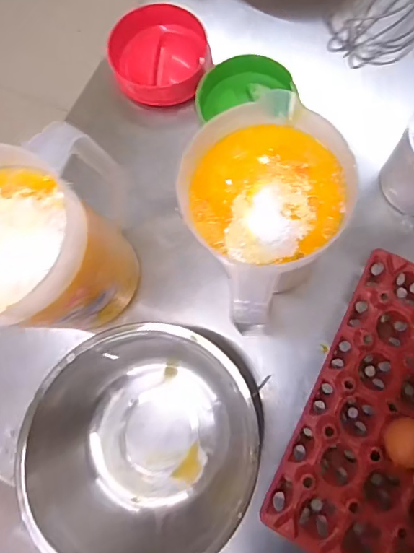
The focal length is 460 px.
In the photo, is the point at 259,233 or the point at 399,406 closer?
the point at 259,233

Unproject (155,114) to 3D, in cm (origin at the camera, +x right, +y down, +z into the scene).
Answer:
(-6.9, -22.5, 62.0)

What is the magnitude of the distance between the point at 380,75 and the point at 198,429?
0.50 metres

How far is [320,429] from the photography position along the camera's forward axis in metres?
0.47

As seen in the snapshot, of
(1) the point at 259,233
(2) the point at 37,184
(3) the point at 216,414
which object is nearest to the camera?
(1) the point at 259,233

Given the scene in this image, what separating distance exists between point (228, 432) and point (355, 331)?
0.17 meters

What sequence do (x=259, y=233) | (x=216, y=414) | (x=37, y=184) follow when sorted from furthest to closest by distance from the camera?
(x=216, y=414) → (x=37, y=184) → (x=259, y=233)

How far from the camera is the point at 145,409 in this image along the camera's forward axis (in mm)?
543

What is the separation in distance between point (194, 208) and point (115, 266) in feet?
0.47

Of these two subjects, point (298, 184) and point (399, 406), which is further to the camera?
point (399, 406)

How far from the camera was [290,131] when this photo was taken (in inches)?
14.40

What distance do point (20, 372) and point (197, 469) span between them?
223mm

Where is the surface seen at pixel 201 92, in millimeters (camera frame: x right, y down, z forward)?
(-6, -223, 529)

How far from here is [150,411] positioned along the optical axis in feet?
1.78

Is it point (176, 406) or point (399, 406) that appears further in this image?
point (176, 406)

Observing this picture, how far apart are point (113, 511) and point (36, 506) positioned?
7.1 cm

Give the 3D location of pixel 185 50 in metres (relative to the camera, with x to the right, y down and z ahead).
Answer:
(-0.029, -0.299, 0.577)

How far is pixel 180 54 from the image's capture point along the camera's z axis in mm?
578

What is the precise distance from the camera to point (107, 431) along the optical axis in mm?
542

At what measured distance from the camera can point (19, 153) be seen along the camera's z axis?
362mm

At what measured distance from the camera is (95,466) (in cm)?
52.8

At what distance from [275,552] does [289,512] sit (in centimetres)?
9.4

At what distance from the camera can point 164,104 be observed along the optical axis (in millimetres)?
573
